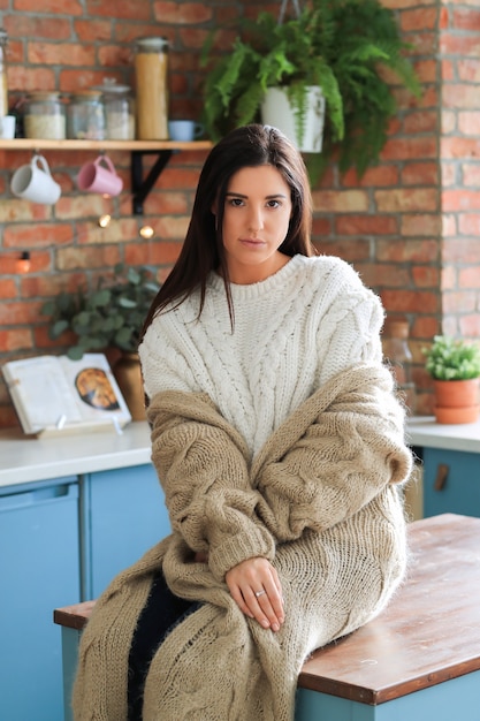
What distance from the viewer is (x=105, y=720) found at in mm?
1884

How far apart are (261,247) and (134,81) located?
191 cm

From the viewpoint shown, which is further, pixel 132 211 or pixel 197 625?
pixel 132 211

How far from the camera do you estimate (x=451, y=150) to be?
11.9ft

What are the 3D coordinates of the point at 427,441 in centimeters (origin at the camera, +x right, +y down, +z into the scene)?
(50, 22, 336)

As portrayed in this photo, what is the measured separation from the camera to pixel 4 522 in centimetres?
298

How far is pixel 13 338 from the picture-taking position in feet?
11.8

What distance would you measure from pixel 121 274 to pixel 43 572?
108 centimetres

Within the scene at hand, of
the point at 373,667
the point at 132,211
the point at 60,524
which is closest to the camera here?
the point at 373,667

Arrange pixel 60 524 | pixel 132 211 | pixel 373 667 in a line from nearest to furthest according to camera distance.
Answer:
pixel 373 667 < pixel 60 524 < pixel 132 211

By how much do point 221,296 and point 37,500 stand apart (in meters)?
1.12

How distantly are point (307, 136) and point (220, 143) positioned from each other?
1.58 meters

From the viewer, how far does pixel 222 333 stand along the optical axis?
83.1 inches

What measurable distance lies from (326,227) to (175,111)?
0.60m

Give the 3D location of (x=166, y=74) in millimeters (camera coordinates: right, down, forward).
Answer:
(-216, -839, 3668)

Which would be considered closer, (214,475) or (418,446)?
(214,475)

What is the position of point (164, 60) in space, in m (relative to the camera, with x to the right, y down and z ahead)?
(-0.22, -0.88, 3.65)

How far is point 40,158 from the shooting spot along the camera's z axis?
11.5ft

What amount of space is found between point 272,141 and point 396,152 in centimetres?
169

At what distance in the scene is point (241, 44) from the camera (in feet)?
11.6

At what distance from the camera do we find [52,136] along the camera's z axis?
3.45m

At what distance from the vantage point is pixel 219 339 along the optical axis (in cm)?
211
